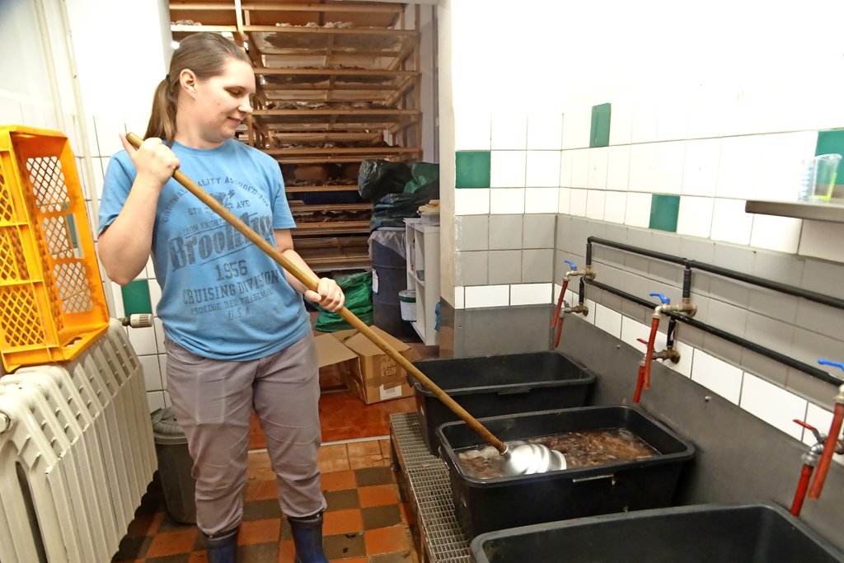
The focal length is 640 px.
Give me the direct distance from the black plastic tub at (569,482) to the blue t-shirt at (218,254). 1.13 m.
